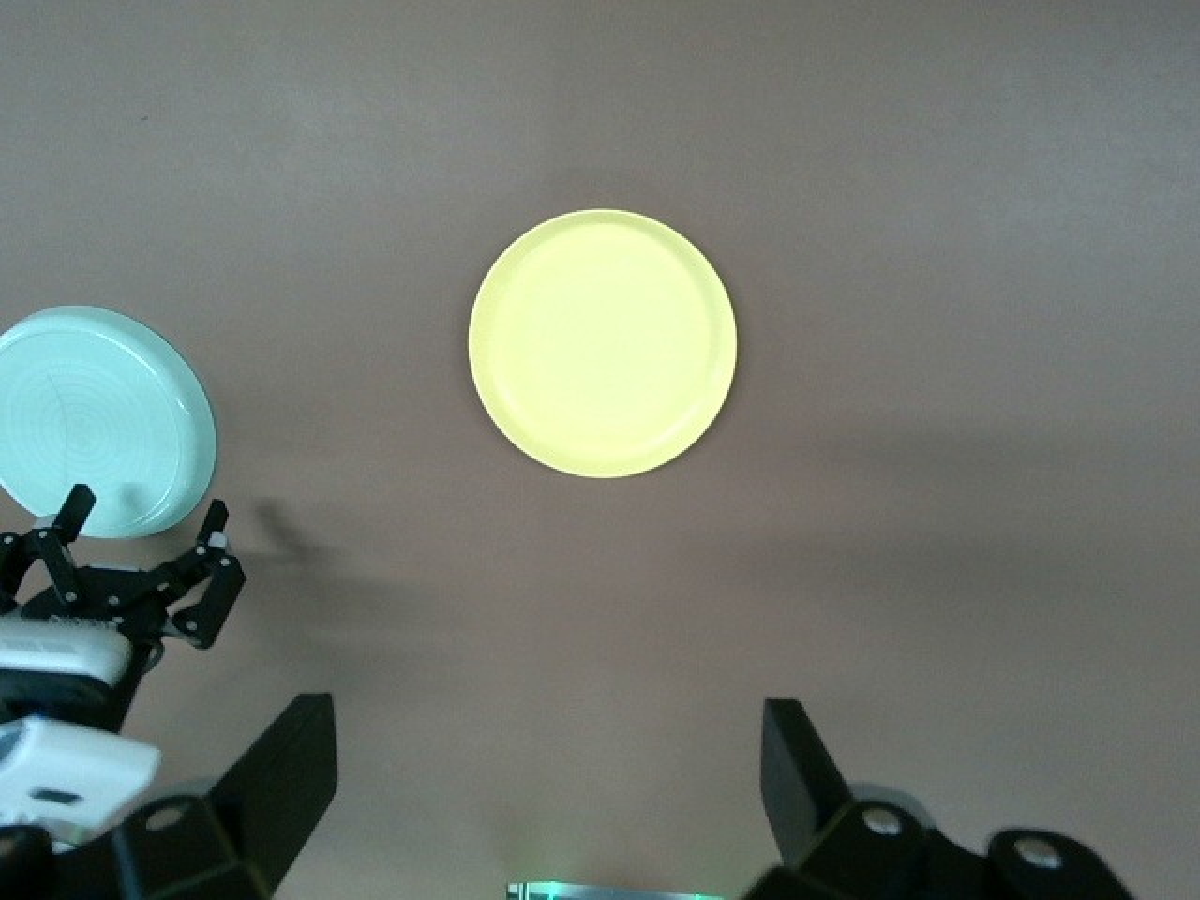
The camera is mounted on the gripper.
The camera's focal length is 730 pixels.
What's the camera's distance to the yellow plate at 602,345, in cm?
51.6 centimeters
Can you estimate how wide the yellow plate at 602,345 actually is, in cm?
18.7 centimeters
